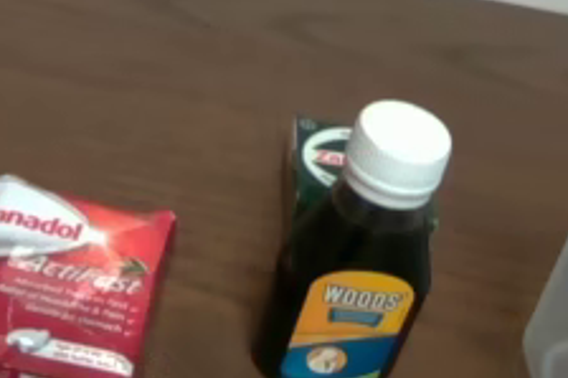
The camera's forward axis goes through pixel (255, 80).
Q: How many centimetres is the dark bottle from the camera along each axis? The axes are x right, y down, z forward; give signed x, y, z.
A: 3.1, 5.5, 25.8
